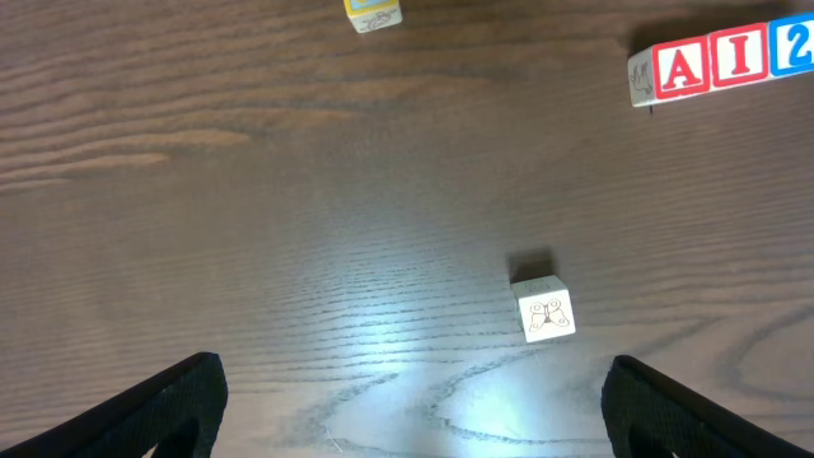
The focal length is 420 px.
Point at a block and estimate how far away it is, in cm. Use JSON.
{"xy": [541, 293], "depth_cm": 24.7}
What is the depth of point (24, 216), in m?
0.295
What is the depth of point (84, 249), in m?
0.296
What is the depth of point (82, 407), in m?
0.318
